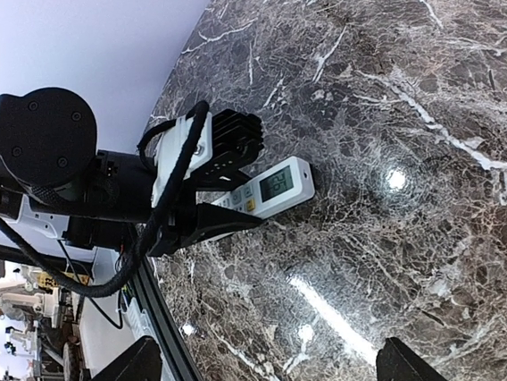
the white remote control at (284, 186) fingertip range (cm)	17.7
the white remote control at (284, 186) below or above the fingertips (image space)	above
